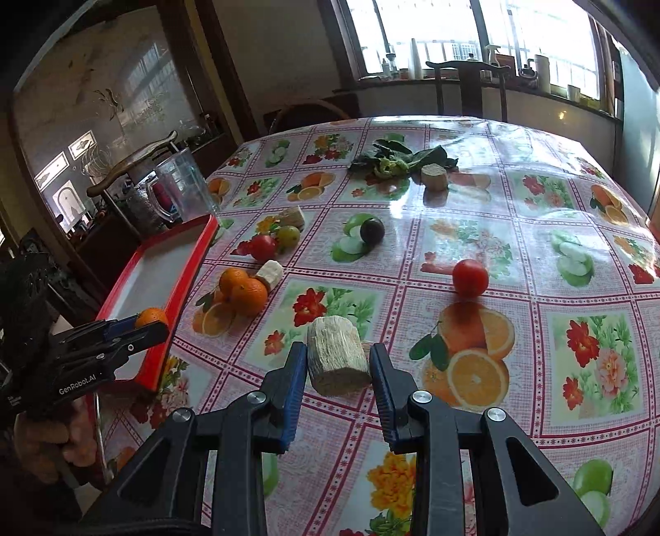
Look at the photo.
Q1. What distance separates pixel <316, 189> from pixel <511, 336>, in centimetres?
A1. 34.6 centimetres

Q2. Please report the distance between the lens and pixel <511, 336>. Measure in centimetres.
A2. 15.9 centimetres

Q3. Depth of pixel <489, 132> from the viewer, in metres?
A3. 0.354 metres

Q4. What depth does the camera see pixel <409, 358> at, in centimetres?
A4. 17.3 centimetres

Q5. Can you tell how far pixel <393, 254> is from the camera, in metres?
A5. 0.250 metres

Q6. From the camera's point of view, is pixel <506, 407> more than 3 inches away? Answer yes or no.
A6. yes

